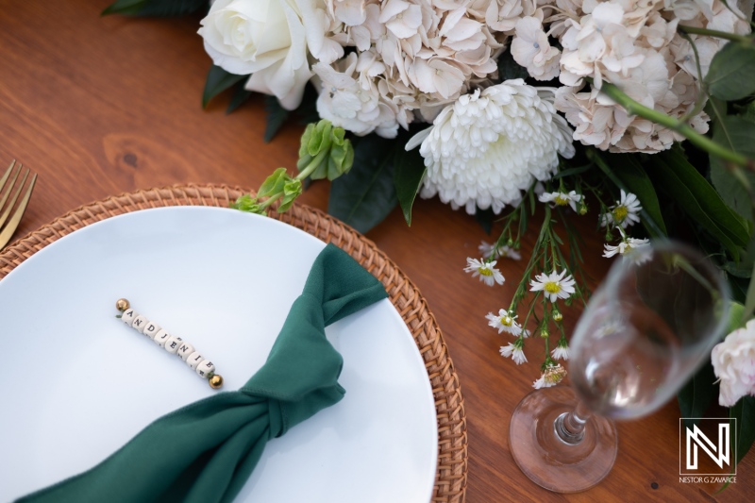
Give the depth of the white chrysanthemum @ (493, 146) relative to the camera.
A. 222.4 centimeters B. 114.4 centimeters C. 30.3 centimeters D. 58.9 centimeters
D. 58.9 centimeters
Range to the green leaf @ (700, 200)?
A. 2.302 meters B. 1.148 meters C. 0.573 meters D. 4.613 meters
C. 0.573 meters
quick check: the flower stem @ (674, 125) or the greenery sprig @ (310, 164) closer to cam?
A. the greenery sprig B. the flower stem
B. the flower stem
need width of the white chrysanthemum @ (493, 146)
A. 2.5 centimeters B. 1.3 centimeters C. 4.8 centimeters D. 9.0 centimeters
D. 9.0 centimeters
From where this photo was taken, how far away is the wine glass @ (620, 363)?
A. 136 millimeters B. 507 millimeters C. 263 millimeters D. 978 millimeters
B. 507 millimeters
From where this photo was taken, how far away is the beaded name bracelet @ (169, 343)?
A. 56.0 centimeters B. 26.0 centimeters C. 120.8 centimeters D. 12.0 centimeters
A. 56.0 centimeters
